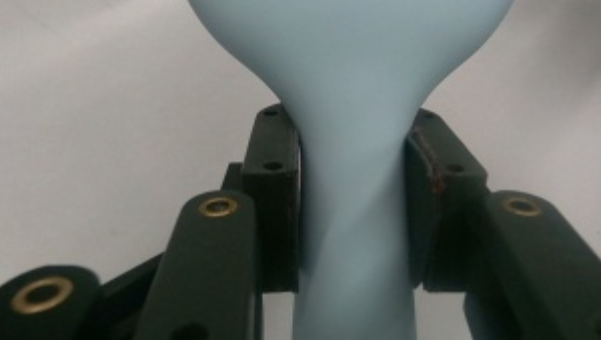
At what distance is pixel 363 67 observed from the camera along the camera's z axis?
80mm

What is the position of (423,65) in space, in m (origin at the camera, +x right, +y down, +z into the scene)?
(0.023, -0.020, 0.081)

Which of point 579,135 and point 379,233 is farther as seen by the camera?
point 579,135

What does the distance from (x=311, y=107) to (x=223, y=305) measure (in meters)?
0.044

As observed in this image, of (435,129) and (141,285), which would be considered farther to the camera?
(435,129)

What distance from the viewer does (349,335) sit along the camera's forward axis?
0.269 ft

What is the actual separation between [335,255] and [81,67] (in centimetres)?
16.3

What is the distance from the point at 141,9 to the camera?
22.1 cm

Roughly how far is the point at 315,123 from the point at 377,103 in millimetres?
13

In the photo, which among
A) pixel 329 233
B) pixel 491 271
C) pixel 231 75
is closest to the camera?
pixel 491 271

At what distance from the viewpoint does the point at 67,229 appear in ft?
0.516

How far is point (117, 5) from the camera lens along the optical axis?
22.1 cm

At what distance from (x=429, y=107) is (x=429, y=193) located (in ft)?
0.466

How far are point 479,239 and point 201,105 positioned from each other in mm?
148

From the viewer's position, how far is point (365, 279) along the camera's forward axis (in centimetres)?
8.4

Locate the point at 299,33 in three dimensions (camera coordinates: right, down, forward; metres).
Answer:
(0.000, -0.024, 0.077)

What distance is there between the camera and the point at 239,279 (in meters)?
0.061

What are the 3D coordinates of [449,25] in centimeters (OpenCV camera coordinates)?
(2.7, -2.6, 7.7)

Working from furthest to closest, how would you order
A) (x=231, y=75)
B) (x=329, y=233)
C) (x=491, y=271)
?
(x=231, y=75) > (x=329, y=233) > (x=491, y=271)

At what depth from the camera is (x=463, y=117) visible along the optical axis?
0.210m

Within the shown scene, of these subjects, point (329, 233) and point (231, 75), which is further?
point (231, 75)

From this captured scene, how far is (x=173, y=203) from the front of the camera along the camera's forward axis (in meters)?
0.167

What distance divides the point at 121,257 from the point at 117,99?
73 mm
